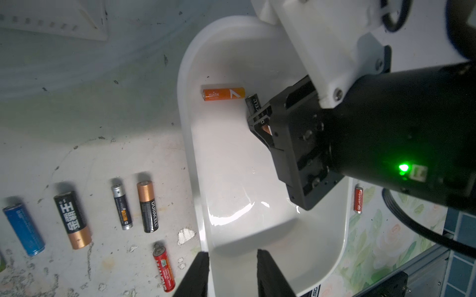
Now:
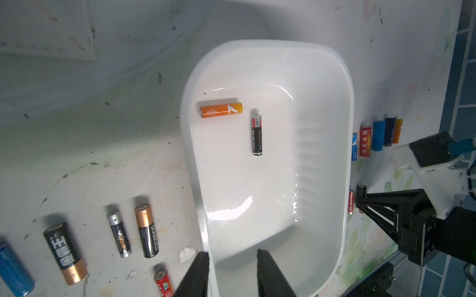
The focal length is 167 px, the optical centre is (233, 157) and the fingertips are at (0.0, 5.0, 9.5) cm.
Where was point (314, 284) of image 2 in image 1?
[315, 277]
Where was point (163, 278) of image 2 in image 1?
[162, 255]
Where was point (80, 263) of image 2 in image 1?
[85, 230]
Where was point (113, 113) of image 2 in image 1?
[121, 91]
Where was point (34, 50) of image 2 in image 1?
[53, 28]
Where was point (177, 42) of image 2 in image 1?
[183, 26]
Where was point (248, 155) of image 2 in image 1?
[250, 141]
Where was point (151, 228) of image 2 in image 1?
[151, 204]
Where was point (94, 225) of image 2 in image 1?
[99, 196]
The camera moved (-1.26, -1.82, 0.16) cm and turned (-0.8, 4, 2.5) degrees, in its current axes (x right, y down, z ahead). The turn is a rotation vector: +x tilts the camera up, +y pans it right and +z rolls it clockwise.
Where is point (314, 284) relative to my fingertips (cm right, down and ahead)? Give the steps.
Match in image 1: (315, 277)
Lens distortion: small
Without the rotation = (315, 277) rotated by (0.8, -4, -2.5) degrees = (305, 267)
Disparity in y = 267 - 284 = -17 px
Pixels from centre = 267 - 157 = 110 px
Depth = (focal length * move down - pixels from centre * move ahead) / disparity = (167 * (-1.82) - 110 * 0.16) / (-17) = (-303.94 - 17.6) / (-17) = -321.54 / (-17) = 18.9 cm
Right of the camera ≈ 9.3 cm
Down from the camera ≈ 13.5 cm
From the fingertips = (right, down, depth) - fingertips = (9.3, 13.5, 18.9) - (0.0, 5.0, 9.5) = (9.3, 8.5, 9.4) cm
If I closed now, would that point be between the fingertips? no
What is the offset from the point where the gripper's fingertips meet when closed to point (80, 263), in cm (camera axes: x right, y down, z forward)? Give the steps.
Match in image 1: (85, 230)
Lens distortion: small
Without the rotation = (85, 230) rotated by (0.8, -4, -2.5) degrees = (67, 239)
Disparity in y = 239 - 263 = -24 px
Pixels from centre = 239 - 157 = 82 px
Depth = (focal length * move down - pixels from centre * move ahead) / disparity = (167 * (-1.82) - 82 * 0.16) / (-24) = (-303.94 - 13.12) / (-24) = -317.06 / (-24) = 13.2 cm
Right of the camera ≈ -12.2 cm
Down from the camera ≈ 7.9 cm
From the fingertips = (right, down, depth) - fingertips = (-12.2, 7.9, 13.2) - (0.0, 5.0, 9.5) = (-12.2, 2.9, 3.7) cm
If I closed now, would that point be between the fingertips? no
